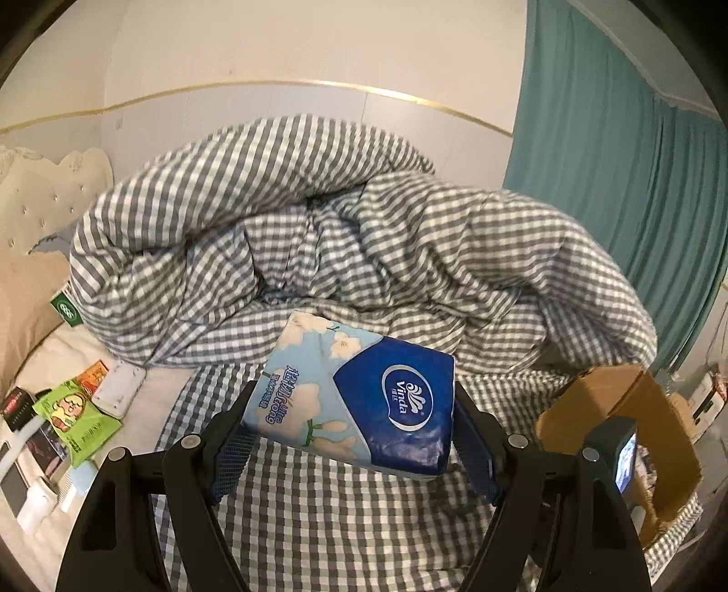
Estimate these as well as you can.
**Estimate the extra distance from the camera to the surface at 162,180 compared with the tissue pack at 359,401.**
0.14 metres

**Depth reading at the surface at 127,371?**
0.34 metres

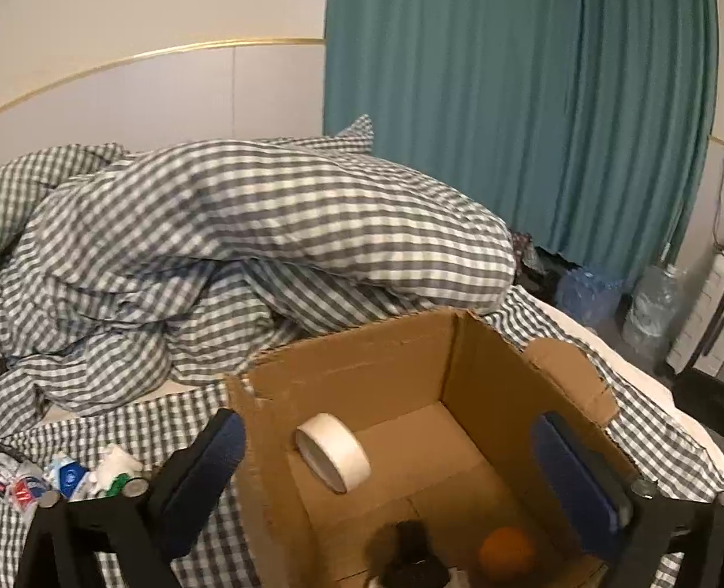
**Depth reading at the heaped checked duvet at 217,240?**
0.40 metres

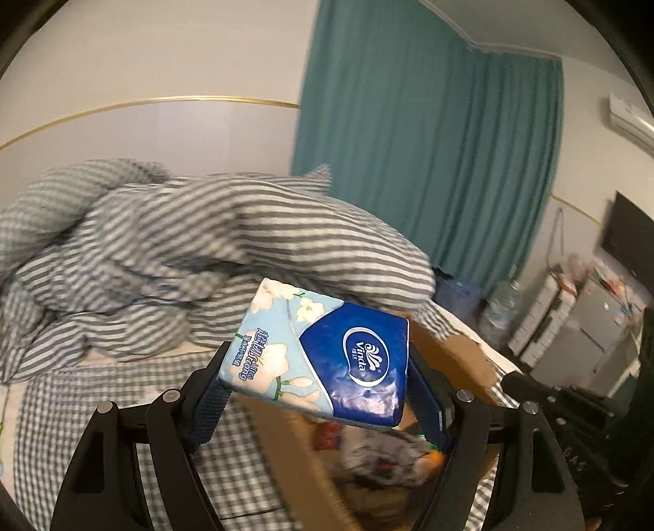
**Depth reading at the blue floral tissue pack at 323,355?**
0.09 metres

